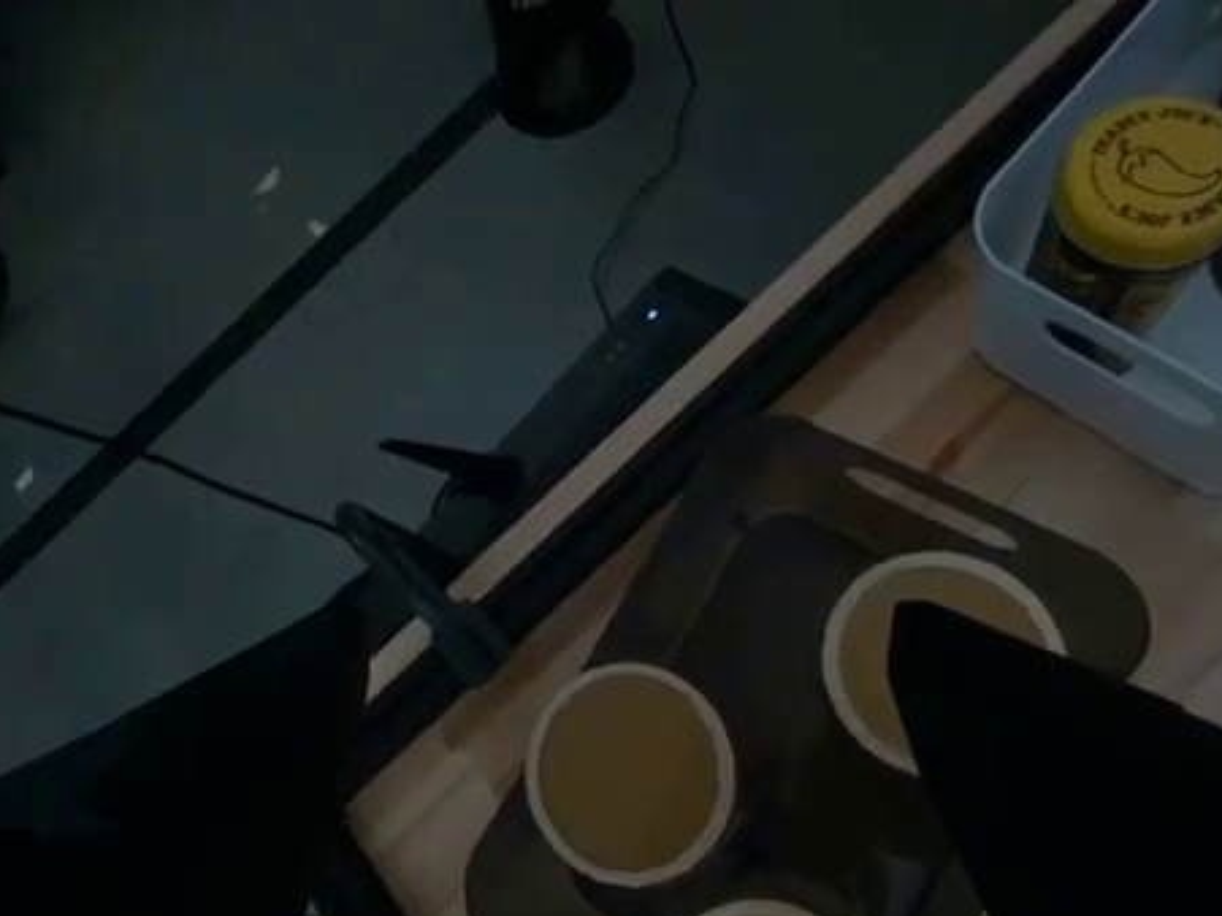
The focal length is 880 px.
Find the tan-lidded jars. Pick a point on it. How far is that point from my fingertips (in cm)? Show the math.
Where the fingertips would meet: pixel (640, 649), depth ≈ 11.0 cm
Tan-lidded jars: pixel (629, 773), depth ≈ 23.8 cm
Ahead = object depth - fingertip depth = 23.8 - 11.0 = 12.8 cm
Right of the fingertips ≈ 0.9 cm
Down from the fingertips ≈ 5.6 cm
Straight-line distance = √(ahead² + right² + down²) = √(12.8² + 0.9² + 5.6²) = 14.0 cm
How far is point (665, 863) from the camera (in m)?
0.228
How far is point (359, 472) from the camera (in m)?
1.426
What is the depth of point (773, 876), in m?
0.321
